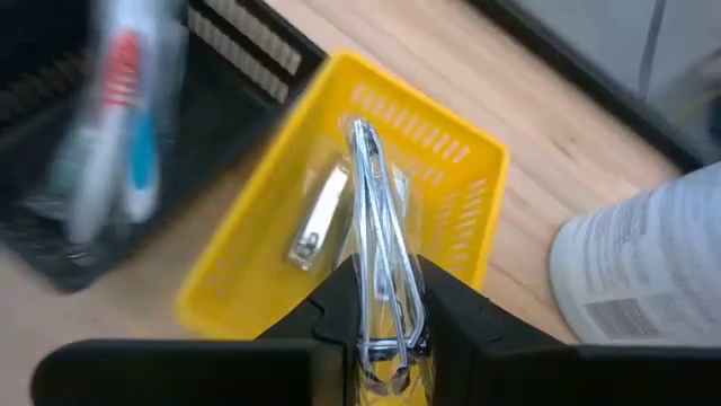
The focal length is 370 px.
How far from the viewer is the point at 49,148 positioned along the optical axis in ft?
0.601

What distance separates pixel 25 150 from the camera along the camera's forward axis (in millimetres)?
179

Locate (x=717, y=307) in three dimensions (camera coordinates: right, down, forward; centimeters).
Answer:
(17.0, 4.8, 17.2)

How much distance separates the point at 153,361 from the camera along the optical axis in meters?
0.034

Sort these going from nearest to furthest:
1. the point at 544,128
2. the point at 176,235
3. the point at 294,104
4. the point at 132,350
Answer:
the point at 132,350 → the point at 176,235 → the point at 294,104 → the point at 544,128

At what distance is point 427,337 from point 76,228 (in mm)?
161

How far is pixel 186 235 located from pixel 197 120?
0.070m

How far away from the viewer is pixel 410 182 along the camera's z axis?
0.234 m

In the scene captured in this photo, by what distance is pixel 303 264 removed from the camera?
190 millimetres

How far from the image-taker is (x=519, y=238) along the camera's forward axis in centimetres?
26.7

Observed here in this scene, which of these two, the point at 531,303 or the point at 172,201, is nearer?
the point at 172,201

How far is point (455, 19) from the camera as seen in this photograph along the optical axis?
336 millimetres

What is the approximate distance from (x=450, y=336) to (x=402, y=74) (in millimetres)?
253

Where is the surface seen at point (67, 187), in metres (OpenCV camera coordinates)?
(-0.134, -0.008, 0.168)

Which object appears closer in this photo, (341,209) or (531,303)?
(341,209)

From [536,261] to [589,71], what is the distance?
21.0 cm

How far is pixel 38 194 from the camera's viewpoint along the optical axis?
0.570 ft
